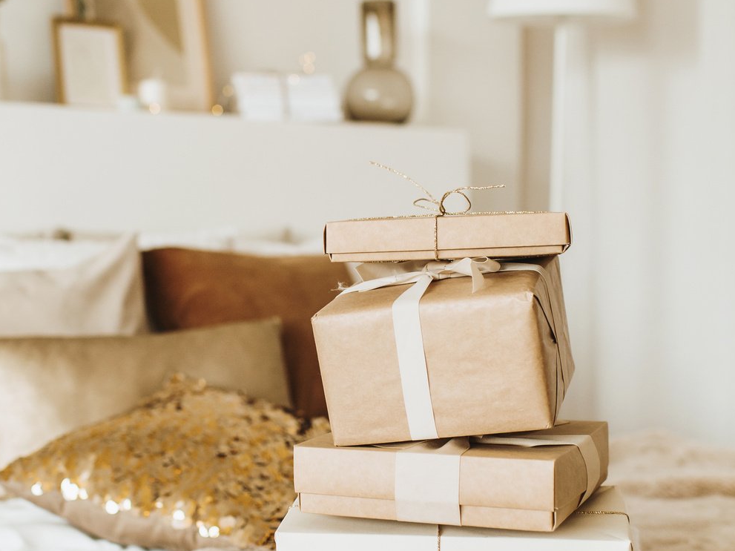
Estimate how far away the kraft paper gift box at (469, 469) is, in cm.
91.8
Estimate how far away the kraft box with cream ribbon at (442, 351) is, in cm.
93.2
